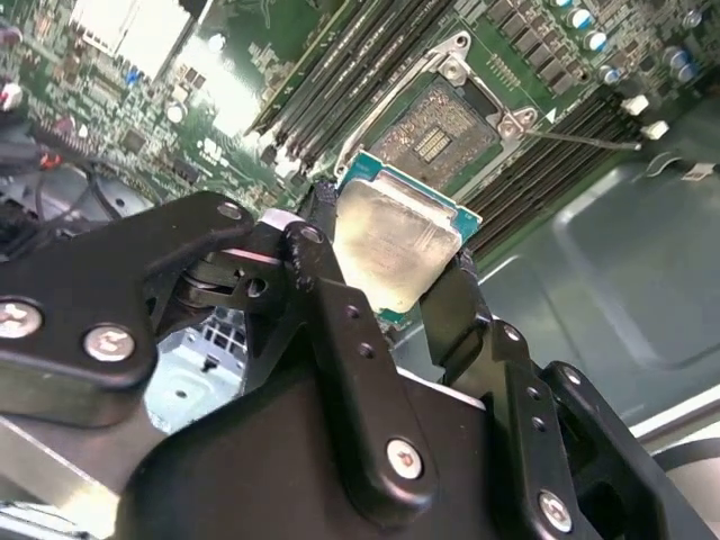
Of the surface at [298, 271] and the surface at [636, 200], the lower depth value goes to the surface at [298, 271].
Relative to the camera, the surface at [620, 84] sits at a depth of 9 inches.
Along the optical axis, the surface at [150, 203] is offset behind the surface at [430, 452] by 9 inches.
